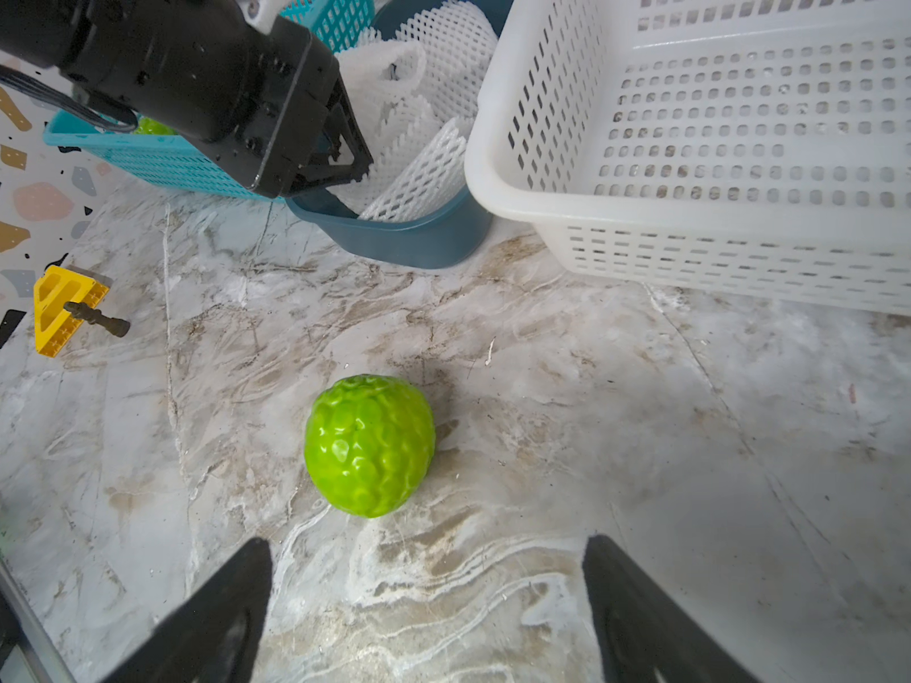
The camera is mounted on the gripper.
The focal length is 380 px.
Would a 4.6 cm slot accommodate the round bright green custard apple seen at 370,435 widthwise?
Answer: no
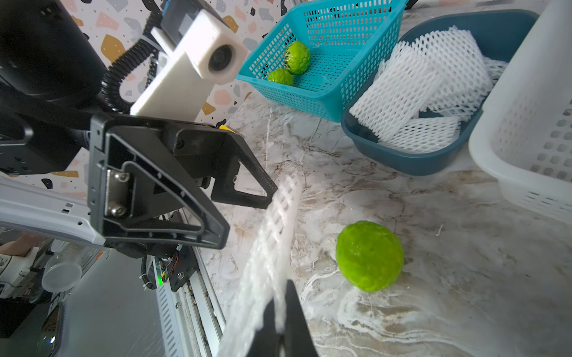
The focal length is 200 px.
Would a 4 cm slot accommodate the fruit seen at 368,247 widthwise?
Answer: no
